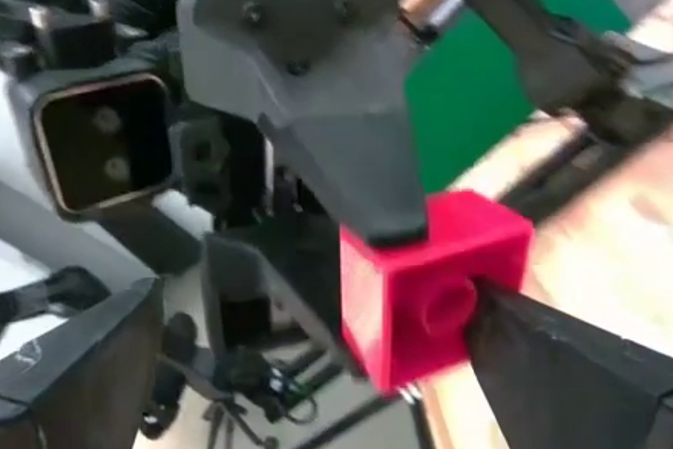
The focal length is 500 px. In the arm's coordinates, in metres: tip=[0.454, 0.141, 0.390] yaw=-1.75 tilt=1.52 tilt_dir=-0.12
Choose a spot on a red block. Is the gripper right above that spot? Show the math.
Red block: at (408, 288)
Spot straight below the gripper: (339, 314)
Error right in the image ≈ 0.017 m
Error up in the image ≈ -0.012 m, after correcting for the viewing angle (in raw pixels, the point is above the landing spot)
Image right, in the arm's axes = (cos(yaw), sin(yaw)) = (cos(-1.75), sin(-1.75)) = (-0.178, -0.984)
Image up, in the arm's axes = (-sin(yaw), cos(yaw)) = (0.984, -0.178)
Move = error right × image right + error up × image up = 0.017 × (-0.178, -0.984) + (-0.012) × (0.984, -0.178) = (-0.015, -0.015) m
New position = tip + move = (0.454, 0.141) + (-0.015, -0.015) = (0.439, 0.126) m
Distance to move = √((-0.015)² + (-0.015)²) = 0.021 m
Lined up (within 0.02 m)? 0.021 ≥ 0.02, so no
